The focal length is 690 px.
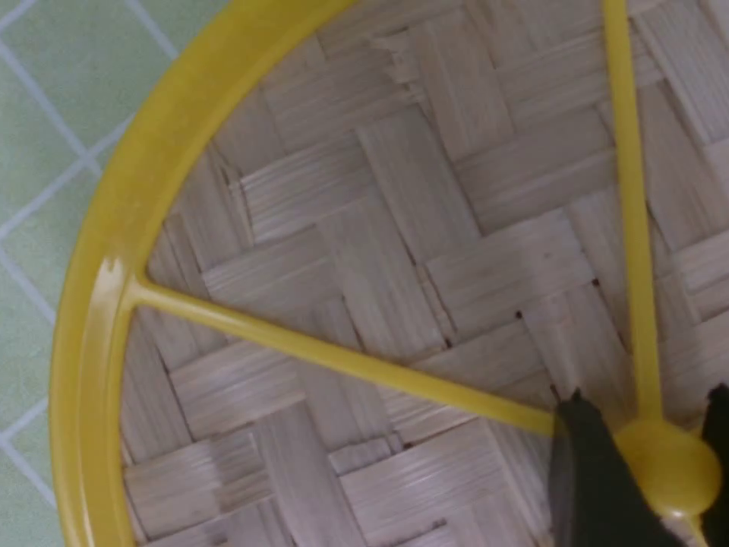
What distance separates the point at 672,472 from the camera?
0.370 feet

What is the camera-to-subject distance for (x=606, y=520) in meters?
0.080

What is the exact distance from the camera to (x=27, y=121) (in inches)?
7.88

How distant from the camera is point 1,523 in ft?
0.700

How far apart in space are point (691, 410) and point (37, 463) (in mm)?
182

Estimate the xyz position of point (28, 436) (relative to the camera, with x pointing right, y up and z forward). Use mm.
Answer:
(-101, -49, 208)

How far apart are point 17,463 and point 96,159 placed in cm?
9.5

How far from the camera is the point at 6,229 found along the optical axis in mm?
203

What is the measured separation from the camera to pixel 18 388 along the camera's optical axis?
0.207m

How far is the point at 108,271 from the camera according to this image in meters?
0.129

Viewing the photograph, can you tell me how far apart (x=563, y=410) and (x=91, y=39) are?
0.542ft

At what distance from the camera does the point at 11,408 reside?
20.8 cm

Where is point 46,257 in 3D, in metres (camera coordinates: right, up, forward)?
(-0.093, 0.005, 0.203)

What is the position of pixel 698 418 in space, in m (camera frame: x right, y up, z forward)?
(0.062, -0.027, 0.128)

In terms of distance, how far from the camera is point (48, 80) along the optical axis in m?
0.199
